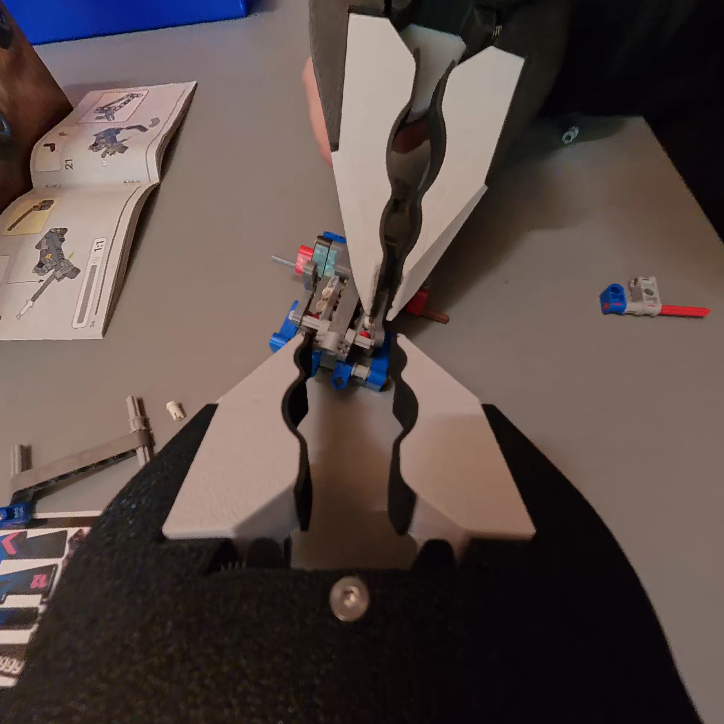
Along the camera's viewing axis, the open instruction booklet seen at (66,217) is two hundred twenty-three millimetres out.
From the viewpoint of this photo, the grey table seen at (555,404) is one hundred sixty-three millimetres away.
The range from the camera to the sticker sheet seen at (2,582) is one hundred thirty-seven millimetres.
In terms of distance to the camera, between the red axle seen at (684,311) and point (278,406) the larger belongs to the red axle seen at (684,311).
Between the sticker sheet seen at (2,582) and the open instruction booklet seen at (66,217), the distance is two hundred nineteen millimetres.
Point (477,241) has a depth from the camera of two hundred ten millimetres.
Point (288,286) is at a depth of two hundred two millimetres.
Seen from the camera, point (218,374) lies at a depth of one hundred seventy-eight millimetres.
